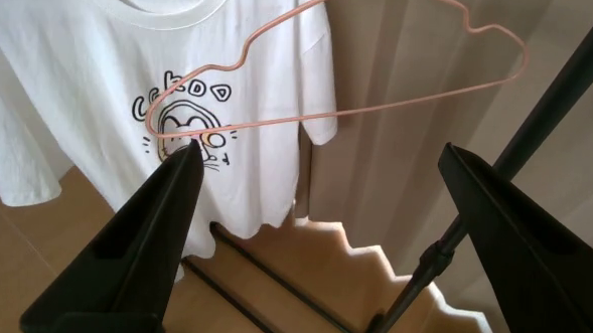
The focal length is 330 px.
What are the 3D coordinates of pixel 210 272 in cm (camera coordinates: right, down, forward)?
(-33.7, 41.9, 127.2)

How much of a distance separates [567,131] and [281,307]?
100.8cm

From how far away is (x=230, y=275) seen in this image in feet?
4.151

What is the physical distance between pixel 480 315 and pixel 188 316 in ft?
3.455

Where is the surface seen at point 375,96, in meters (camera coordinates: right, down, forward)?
(0.198, -0.176, 0.811)

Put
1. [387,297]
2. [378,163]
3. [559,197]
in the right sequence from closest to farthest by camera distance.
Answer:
[559,197] → [378,163] → [387,297]

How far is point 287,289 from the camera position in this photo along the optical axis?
1229 millimetres

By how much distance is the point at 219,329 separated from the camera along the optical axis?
113.2cm

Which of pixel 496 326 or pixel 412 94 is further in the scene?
pixel 496 326

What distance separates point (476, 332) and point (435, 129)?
0.848 meters

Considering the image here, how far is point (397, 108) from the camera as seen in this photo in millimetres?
791

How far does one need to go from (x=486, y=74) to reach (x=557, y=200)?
0.323m

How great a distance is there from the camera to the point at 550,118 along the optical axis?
0.203 metres

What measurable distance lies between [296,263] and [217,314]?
1.150 feet

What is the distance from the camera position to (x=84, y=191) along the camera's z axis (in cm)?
145.0

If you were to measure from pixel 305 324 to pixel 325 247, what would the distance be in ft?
1.039

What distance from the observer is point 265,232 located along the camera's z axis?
139.2 centimetres

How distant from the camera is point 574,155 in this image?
603 millimetres

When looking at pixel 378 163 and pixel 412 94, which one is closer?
pixel 412 94

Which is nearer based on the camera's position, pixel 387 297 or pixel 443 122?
pixel 443 122

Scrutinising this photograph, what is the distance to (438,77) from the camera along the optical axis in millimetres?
681

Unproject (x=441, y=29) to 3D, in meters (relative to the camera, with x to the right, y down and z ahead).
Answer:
(0.278, -0.263, 0.616)

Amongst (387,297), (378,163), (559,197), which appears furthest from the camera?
(387,297)
